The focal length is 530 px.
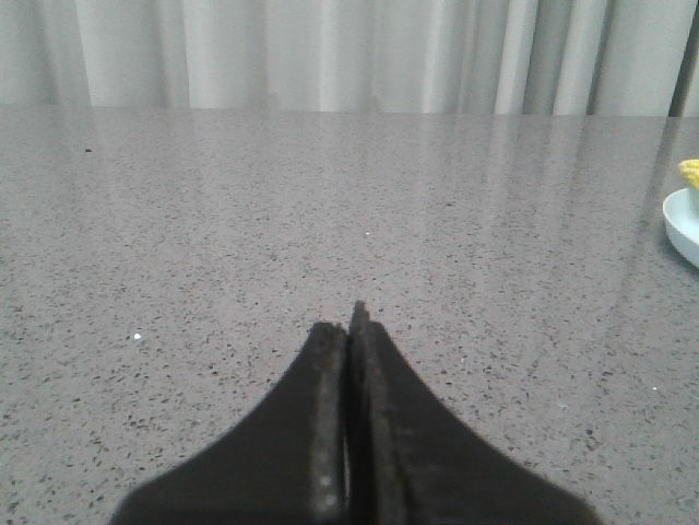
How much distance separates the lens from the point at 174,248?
1.115ft

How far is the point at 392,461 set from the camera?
6.9 centimetres

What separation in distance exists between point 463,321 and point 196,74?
56.1cm

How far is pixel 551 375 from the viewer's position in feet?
0.770

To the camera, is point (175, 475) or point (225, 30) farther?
point (225, 30)

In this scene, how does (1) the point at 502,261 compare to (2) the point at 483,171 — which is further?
(2) the point at 483,171

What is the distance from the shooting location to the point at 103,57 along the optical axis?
693 mm

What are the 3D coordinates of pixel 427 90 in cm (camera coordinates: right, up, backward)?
(10.2, 19.6, -71.2)

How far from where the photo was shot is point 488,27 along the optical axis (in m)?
0.701

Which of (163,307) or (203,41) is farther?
(203,41)

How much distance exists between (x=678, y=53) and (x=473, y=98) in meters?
0.265

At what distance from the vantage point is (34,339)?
25.3 centimetres

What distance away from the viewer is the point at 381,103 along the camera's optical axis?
2.457 feet

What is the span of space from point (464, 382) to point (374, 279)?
94 mm

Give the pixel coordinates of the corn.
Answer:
(691, 172)

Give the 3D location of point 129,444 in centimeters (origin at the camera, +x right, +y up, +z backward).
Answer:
(-8.0, -7.5, -19.6)

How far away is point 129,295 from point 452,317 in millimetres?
171

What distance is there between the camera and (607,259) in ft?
1.102
